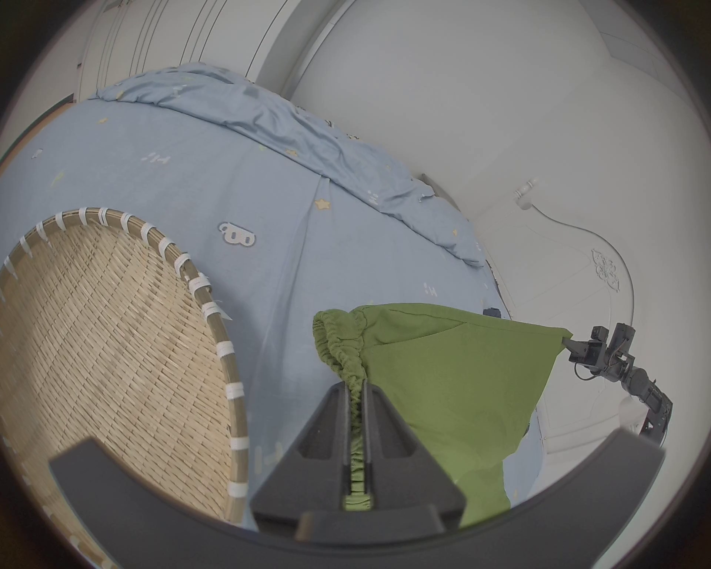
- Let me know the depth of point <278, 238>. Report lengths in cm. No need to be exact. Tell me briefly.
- Looks like 26 centimeters.
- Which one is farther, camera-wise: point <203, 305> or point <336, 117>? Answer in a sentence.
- Point <336, 117> sits farther back.
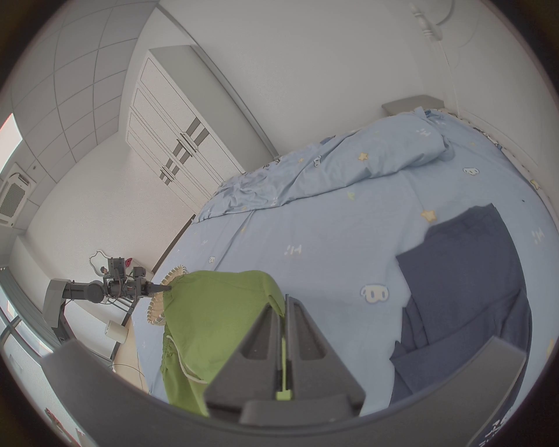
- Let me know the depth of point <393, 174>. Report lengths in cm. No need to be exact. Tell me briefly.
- Looks like 37 centimeters.
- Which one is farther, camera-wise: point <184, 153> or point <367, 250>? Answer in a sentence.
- Point <184, 153> sits farther back.
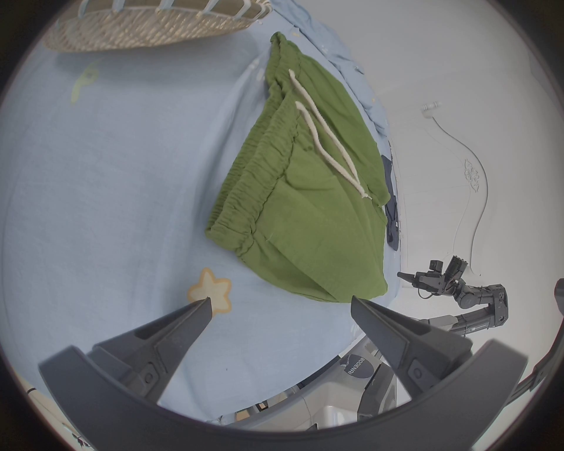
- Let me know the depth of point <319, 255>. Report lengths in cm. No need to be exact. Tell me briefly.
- Looks like 14 centimeters.
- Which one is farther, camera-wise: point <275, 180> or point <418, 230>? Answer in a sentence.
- Point <418, 230> sits farther back.
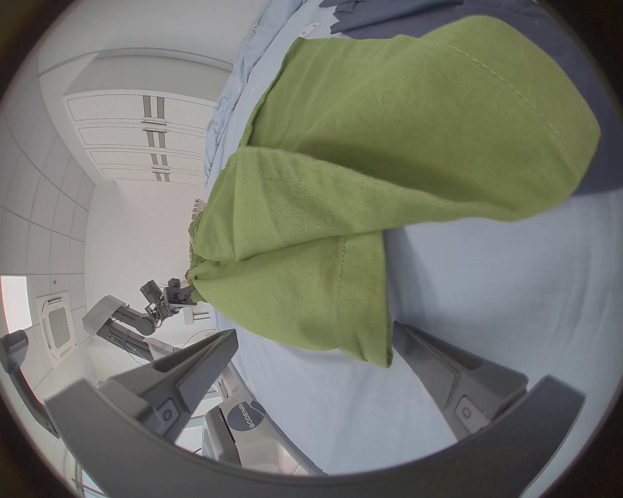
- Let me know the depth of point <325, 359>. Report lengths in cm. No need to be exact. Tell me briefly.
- Looks like 10 centimeters.
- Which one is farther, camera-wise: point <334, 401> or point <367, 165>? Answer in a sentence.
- Point <334, 401> sits farther back.
